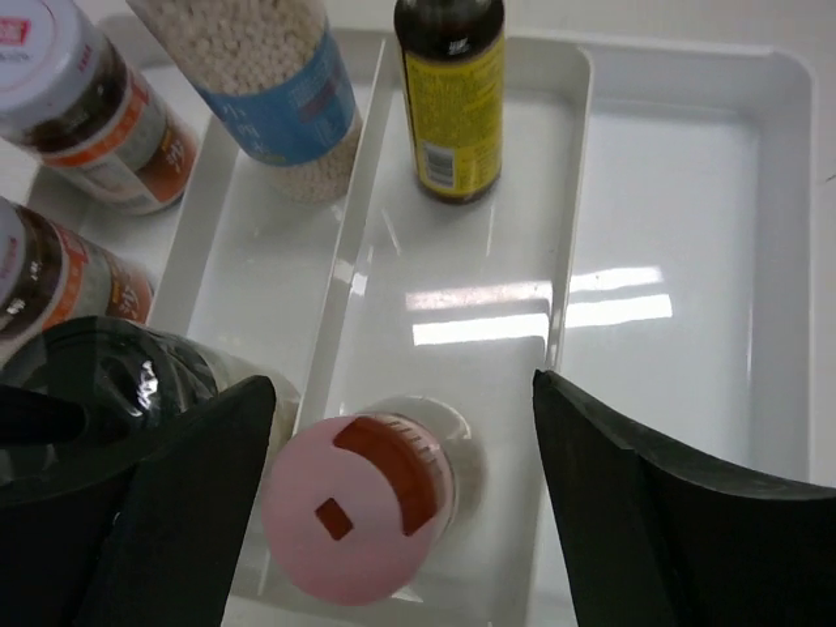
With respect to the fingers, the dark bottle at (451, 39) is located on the right.
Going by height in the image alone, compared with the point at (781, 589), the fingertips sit higher.
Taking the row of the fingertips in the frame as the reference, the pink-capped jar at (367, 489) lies below it.
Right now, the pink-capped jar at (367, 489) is 4 cm from the gripper tips.
